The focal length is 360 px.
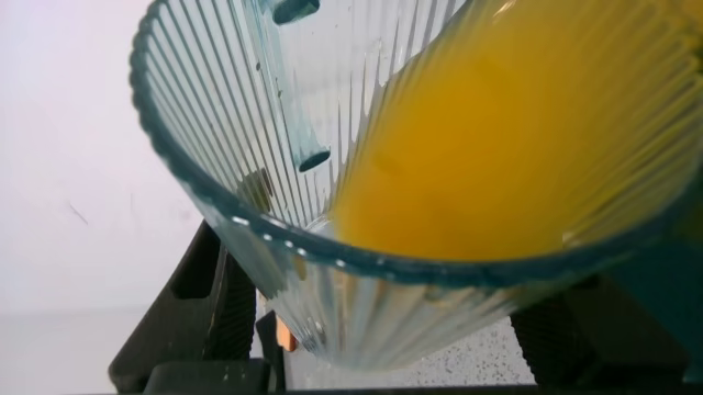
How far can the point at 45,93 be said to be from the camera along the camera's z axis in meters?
0.42

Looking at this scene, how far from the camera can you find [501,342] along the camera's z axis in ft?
0.94

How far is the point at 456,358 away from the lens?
0.33 metres

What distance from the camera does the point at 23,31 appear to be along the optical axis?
383mm

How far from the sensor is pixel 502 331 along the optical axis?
285mm

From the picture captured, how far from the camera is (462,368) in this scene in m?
0.32

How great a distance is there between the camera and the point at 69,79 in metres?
0.41

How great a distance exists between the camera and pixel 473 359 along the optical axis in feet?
1.01

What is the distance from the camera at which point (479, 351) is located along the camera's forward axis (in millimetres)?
305
